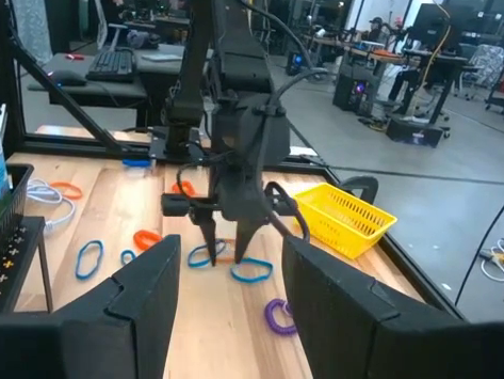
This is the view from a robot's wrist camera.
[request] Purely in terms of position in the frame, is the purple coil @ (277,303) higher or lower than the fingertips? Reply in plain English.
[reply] In the frame, the purple coil @ (277,303) appears lower than the fingertips.
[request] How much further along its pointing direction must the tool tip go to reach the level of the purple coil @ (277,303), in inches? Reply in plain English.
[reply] 11.0 inches ahead.
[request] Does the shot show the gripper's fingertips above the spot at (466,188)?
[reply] No.
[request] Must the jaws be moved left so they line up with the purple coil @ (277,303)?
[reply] no
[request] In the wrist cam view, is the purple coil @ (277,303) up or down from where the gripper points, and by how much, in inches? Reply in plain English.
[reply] Around 9.8 inches down, I think.
